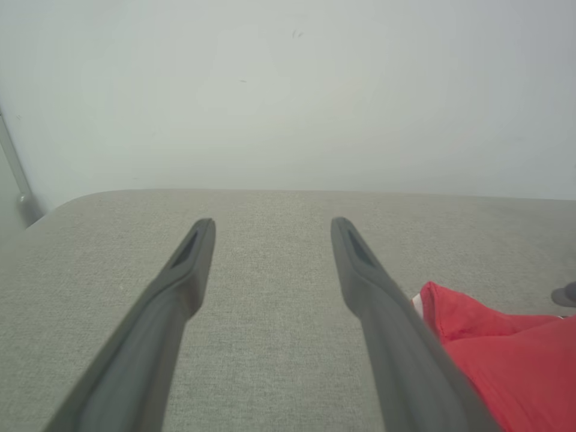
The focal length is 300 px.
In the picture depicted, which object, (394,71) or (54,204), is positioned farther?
(54,204)

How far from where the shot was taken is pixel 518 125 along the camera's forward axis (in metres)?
0.67

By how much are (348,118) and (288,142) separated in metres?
0.14

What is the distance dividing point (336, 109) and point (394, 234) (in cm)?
36.1

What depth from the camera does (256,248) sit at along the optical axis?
0.35 meters

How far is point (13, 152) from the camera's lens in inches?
25.89

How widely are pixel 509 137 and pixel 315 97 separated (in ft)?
1.55

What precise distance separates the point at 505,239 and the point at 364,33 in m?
0.45

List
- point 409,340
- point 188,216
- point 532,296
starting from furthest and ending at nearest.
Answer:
point 188,216
point 532,296
point 409,340

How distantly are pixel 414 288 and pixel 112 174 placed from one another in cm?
71.1

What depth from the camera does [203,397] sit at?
0.674 ft

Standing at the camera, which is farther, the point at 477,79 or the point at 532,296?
the point at 477,79

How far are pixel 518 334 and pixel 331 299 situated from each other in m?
0.15

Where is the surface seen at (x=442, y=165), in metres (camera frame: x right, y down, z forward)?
(0.374, -0.123, 0.706)

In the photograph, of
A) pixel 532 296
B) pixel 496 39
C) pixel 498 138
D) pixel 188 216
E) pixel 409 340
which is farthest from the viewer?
pixel 498 138

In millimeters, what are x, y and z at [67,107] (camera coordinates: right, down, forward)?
(-483, -239, 616)

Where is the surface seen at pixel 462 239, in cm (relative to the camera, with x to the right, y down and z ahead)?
(22.5, 3.0, 38.0)

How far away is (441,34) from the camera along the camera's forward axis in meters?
0.57

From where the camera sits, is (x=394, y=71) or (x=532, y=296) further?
(x=394, y=71)

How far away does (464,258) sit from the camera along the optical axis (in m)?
0.34

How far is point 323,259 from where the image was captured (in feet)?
1.09

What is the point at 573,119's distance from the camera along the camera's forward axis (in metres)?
0.66

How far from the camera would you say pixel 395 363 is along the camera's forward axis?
6.2cm
